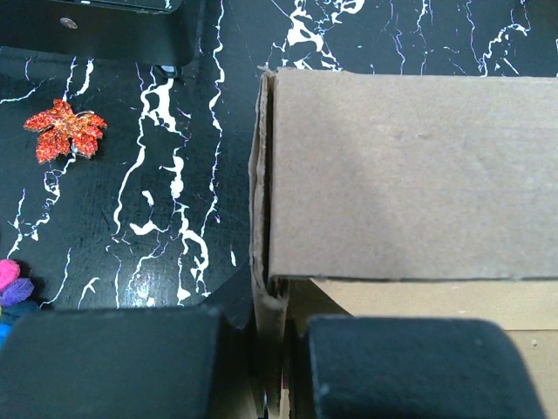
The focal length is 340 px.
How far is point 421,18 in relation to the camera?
0.269 metres

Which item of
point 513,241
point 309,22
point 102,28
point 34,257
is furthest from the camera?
point 309,22

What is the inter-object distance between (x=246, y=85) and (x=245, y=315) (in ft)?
0.692

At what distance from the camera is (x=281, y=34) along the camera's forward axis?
0.252 meters

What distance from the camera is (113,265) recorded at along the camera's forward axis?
0.707 ft

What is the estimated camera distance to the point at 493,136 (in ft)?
0.240

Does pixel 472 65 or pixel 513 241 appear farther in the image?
pixel 472 65

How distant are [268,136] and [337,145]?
0.053 feet

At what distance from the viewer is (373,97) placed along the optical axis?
0.079 metres

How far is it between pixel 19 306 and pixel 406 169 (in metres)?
0.227

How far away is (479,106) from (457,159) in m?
0.019

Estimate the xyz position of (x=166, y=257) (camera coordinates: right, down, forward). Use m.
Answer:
(-0.074, 0.029, 0.220)

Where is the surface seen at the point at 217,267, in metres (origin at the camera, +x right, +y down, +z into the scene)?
(-0.041, 0.036, 0.223)

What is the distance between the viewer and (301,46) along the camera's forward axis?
0.828ft

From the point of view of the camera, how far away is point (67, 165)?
0.723 feet

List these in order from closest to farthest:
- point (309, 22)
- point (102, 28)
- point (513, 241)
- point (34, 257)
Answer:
point (513, 241), point (102, 28), point (34, 257), point (309, 22)

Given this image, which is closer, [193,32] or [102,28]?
[102,28]

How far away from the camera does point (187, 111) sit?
0.235 meters

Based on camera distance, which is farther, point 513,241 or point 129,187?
point 129,187

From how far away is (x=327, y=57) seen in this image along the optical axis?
0.833ft

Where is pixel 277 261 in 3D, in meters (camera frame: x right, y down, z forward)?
(0.000, 0.008, 0.059)

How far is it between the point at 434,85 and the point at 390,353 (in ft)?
0.238

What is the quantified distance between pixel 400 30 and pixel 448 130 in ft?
0.772
